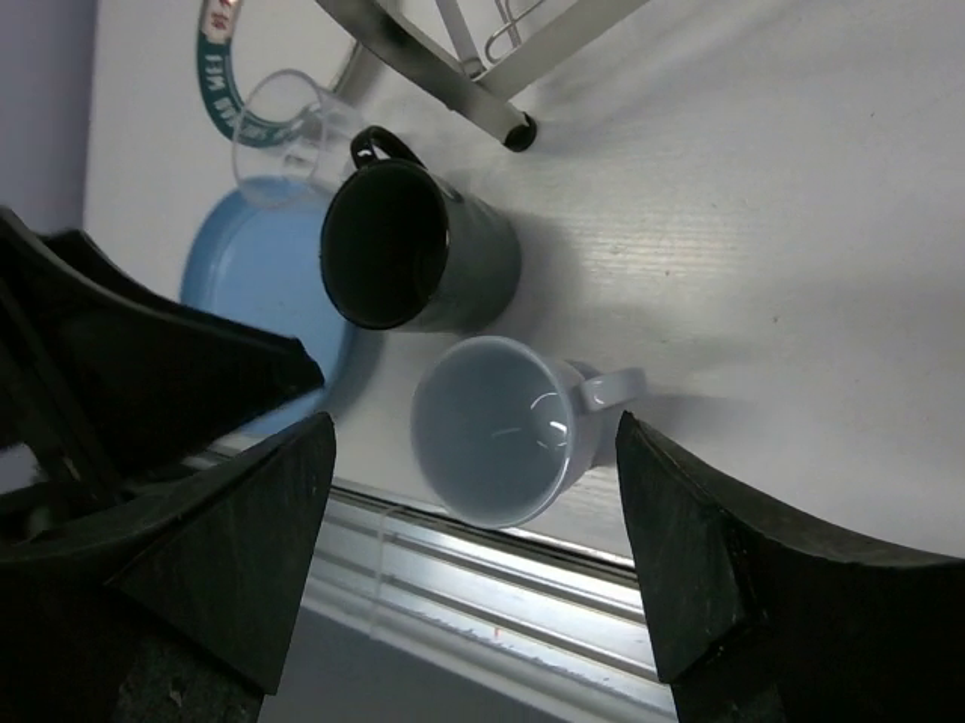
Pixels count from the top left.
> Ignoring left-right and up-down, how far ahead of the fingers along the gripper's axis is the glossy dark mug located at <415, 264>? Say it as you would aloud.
Twenty-two centimetres
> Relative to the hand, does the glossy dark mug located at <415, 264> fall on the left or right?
Left
